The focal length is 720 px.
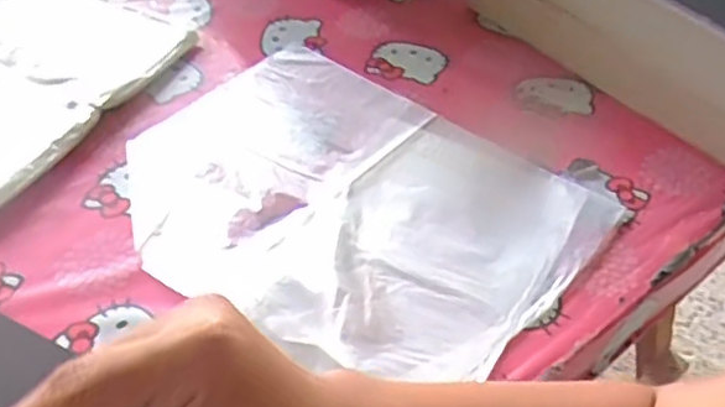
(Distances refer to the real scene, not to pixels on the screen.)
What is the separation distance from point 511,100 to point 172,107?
13.73 inches

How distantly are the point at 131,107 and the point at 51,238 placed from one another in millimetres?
169

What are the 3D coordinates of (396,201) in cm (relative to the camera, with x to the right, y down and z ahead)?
(3.0, -0.2, 62.9)

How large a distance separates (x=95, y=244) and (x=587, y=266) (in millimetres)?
404

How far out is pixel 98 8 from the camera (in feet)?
2.662

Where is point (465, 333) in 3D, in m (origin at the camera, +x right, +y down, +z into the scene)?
(0.078, 0.098, 0.540)

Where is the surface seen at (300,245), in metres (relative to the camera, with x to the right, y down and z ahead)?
(-0.051, 0.034, 0.586)

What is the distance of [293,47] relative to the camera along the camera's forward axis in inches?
31.71

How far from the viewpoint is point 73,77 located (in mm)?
715

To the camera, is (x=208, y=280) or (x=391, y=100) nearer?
(x=208, y=280)

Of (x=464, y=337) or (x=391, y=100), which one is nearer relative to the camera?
(x=464, y=337)

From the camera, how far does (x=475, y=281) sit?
1.894 ft

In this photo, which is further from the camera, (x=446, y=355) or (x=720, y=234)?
(x=720, y=234)

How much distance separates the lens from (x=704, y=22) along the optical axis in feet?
2.053

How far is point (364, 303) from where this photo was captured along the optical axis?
54.7cm

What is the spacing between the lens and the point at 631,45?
0.697 meters

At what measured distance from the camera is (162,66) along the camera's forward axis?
0.755 meters

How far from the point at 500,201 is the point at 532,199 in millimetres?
30

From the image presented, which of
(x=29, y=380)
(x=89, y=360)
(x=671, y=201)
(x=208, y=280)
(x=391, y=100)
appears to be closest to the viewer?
(x=89, y=360)

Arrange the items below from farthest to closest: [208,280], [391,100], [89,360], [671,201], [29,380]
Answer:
[391,100], [671,201], [208,280], [29,380], [89,360]

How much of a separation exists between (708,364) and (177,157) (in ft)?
4.358

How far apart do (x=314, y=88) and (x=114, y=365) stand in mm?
569

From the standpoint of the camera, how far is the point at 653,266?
0.585m
